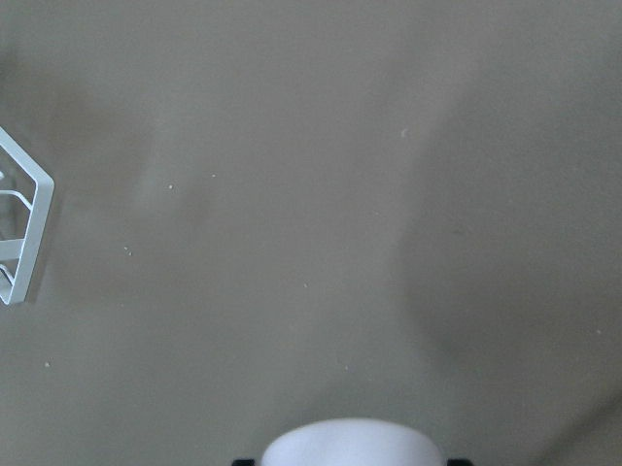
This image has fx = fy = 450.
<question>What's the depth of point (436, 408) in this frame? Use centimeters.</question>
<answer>21.5</answer>
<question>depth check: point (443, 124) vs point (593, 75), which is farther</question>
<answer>point (443, 124)</answer>
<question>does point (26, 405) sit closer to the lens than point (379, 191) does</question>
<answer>No</answer>
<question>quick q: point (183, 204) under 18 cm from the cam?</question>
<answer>No</answer>
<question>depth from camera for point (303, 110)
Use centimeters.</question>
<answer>23.7</answer>
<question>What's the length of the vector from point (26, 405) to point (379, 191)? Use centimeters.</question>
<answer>42.0</answer>
